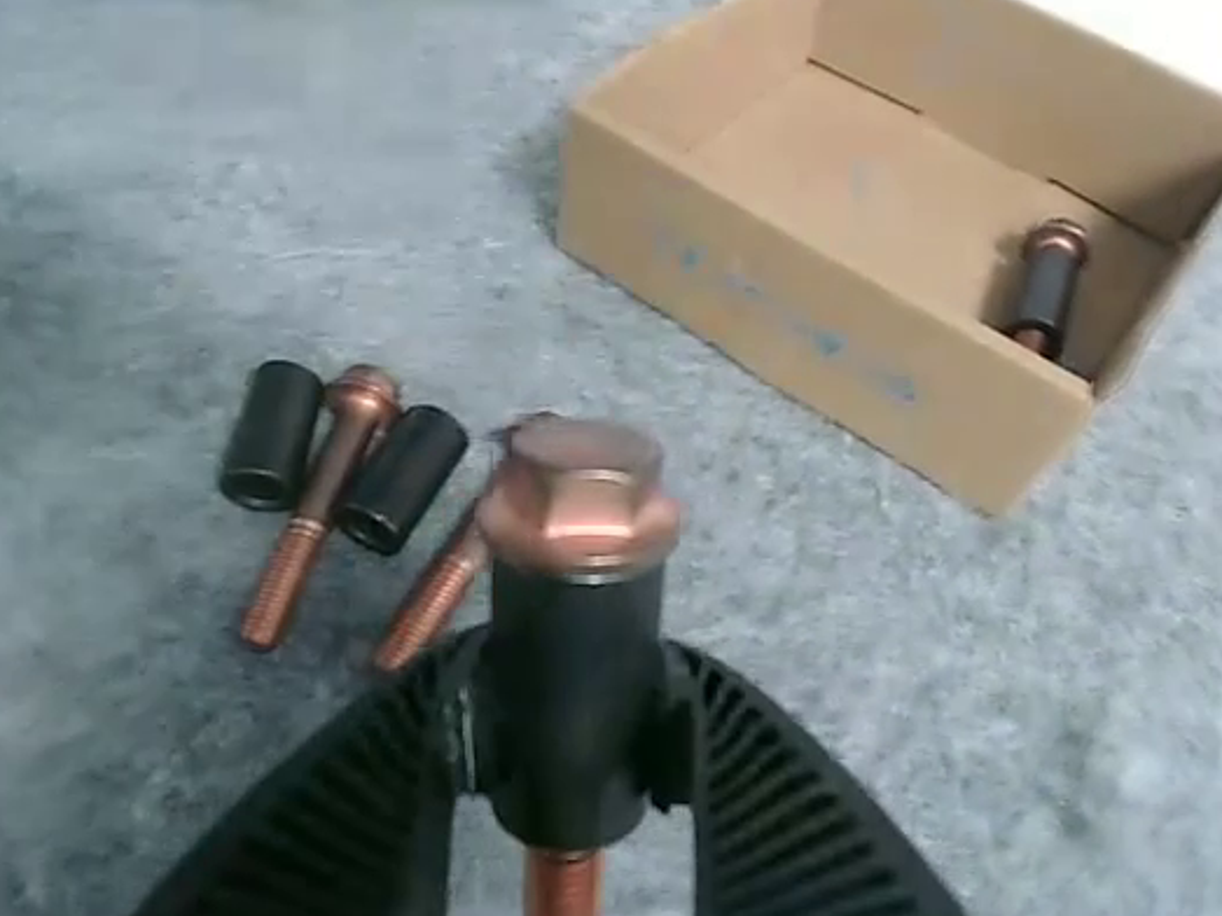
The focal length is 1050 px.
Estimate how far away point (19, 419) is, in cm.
25.7
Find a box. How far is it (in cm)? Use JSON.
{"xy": [816, 174], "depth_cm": 35.4}
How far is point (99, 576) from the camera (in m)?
0.235
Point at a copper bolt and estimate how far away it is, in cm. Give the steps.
Position in the image: (363, 396)
Opposite edges: (243, 634), (377, 369)
Size in pixels = √((377 − 243)² + (634 − 369)²) = 297 px
Physical size ≈ 7.2 cm
Distance from the camera = focal length × physical size / size in pixels = 1050 × 7.2 / 297 = 25.5 cm
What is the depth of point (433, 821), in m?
0.097
